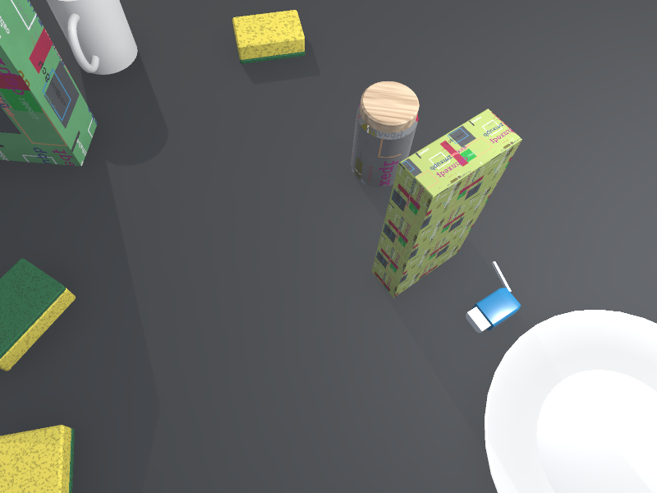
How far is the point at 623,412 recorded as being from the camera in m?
0.47

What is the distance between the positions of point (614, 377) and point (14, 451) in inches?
21.39

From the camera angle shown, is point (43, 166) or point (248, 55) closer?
point (43, 166)

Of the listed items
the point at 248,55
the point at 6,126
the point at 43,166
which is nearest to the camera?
the point at 6,126

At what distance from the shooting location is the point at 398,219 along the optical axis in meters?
0.41

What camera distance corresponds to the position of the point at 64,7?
56.5 centimetres

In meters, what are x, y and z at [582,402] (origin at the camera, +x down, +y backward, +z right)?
(0.146, -0.475, 0.239)

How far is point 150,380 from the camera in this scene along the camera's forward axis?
47.6 centimetres

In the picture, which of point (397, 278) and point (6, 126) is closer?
point (397, 278)

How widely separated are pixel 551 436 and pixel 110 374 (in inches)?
16.24

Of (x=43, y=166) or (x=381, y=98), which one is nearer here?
(x=381, y=98)

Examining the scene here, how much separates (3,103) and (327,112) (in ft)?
1.14

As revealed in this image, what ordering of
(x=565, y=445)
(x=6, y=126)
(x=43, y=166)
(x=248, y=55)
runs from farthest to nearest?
(x=248, y=55) → (x=43, y=166) → (x=6, y=126) → (x=565, y=445)

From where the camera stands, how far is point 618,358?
1.612 ft

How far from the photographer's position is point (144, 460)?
444 millimetres

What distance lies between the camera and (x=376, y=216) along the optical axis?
566mm

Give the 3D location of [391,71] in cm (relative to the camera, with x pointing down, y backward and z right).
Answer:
(-23.1, -66.9, 8.3)

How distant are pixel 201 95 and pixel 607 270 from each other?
0.52 m

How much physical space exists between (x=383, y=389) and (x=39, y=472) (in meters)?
0.30

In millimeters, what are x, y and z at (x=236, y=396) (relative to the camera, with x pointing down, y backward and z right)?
(140, -472, -86)

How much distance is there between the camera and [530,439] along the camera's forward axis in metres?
0.46

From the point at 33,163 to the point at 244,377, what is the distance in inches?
14.07

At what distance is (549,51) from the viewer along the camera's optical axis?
69.6 centimetres
